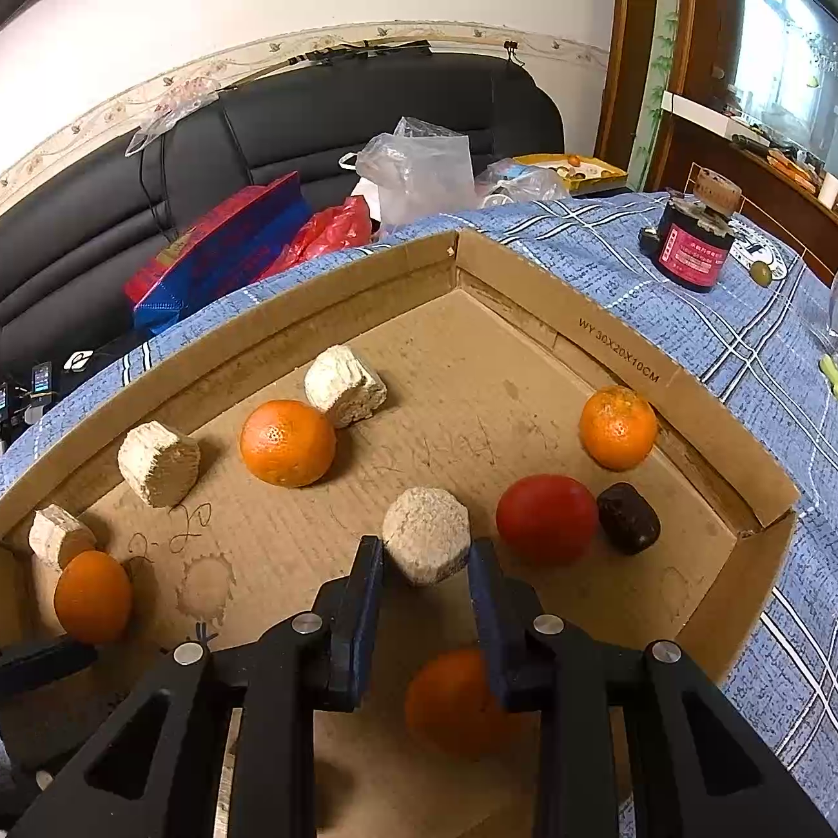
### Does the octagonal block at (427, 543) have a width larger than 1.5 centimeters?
yes

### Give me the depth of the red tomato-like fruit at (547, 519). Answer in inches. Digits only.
4.4

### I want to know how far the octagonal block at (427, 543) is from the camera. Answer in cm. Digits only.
11.4

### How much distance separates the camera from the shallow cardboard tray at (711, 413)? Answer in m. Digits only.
0.119

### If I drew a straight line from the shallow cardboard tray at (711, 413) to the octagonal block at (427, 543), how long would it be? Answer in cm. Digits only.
11.5

